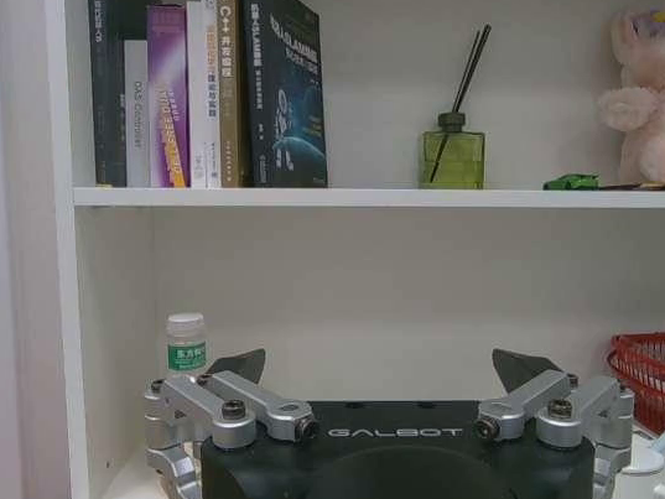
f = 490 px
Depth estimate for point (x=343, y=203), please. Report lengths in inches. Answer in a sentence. It's about 20.0 inches away.
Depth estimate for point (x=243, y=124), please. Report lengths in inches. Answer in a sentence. It's about 21.6 inches away.
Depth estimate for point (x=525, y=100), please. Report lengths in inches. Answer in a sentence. It's about 29.3 inches away.
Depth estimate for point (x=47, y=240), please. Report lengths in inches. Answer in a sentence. It's about 26.6 inches away.
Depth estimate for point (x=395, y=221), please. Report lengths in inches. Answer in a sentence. It's about 29.7 inches away.
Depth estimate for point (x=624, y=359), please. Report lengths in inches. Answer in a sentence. It's about 28.3 inches away.
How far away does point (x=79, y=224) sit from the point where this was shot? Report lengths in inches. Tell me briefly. Estimated at 20.2 inches.
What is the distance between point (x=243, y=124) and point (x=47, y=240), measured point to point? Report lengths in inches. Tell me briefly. Straight line: 13.4 inches.
